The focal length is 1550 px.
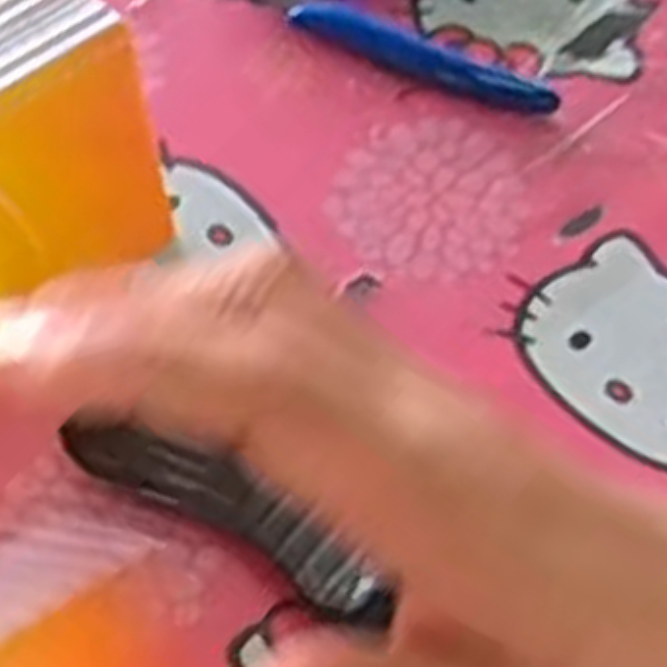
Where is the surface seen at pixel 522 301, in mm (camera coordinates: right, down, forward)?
(59, -10, 487)

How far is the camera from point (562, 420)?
467 mm

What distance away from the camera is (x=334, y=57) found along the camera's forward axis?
53.1 centimetres

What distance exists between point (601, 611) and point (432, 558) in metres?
0.031

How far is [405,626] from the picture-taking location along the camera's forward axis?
0.822 ft

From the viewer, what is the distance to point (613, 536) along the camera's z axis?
10.55 inches

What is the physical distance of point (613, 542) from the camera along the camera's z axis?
0.873 feet

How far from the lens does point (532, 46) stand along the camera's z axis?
549 mm

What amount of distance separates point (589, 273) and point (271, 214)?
102 mm

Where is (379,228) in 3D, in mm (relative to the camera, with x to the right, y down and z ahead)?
(15, -34, 497)

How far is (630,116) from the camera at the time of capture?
53.5 centimetres

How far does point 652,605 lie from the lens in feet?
0.869

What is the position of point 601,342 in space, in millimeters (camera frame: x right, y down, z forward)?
(82, 2, 479)

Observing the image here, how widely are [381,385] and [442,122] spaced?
281 mm

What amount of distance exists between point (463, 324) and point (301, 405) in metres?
0.241

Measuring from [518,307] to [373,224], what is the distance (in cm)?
5.3

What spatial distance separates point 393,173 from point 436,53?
5.4 centimetres

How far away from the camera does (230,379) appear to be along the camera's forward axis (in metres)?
0.241
